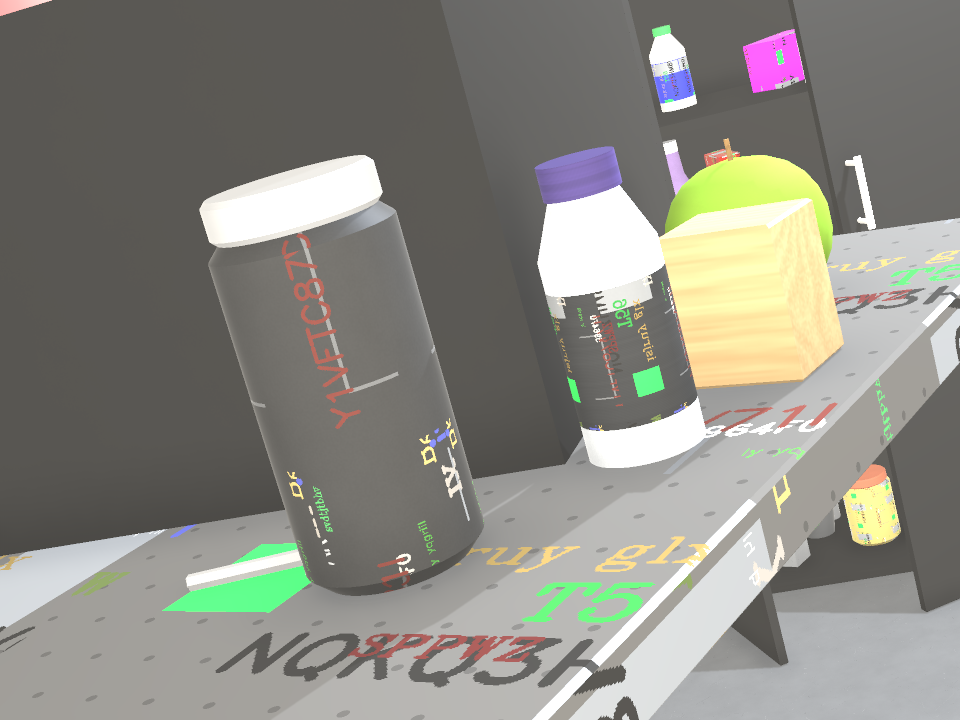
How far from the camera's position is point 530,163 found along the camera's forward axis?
2.086ft

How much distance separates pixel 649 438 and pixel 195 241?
196 millimetres

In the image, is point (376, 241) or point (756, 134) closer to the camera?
point (376, 241)

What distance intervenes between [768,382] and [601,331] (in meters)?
0.099

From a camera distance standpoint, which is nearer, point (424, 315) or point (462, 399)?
point (424, 315)

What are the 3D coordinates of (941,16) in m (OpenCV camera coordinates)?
(0.664, -0.494, 2.267)

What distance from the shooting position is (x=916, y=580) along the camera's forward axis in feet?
7.887

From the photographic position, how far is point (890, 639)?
235.8cm

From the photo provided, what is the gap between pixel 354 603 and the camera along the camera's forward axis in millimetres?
524

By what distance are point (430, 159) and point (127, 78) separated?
12.6cm

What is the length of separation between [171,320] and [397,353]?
0.531 feet

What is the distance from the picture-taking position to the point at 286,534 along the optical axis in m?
0.617

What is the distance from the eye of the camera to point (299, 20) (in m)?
0.585

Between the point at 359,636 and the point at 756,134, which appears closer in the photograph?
the point at 359,636

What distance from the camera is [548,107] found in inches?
26.59

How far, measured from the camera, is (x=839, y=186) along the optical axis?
88.86 inches

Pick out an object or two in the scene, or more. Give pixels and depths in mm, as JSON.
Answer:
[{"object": "block", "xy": [753, 294], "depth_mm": 626}]

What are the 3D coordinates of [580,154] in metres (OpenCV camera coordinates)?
(0.037, -0.076, 0.583)
